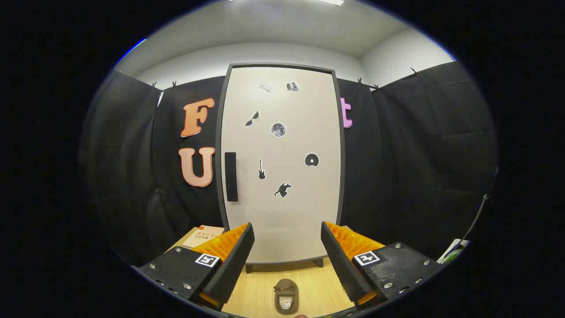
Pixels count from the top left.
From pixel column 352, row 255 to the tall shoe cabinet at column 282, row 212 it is 34 centimeters.
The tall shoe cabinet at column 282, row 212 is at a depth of 40 centimeters.
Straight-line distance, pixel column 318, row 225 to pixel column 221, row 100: 53 centimeters.
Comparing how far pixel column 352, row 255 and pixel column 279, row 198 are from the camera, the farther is pixel column 279, row 198.
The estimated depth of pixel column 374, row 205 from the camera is 100 centimeters.
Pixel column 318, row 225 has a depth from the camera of 42 centimeters.
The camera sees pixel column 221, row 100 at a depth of 36 centimeters.
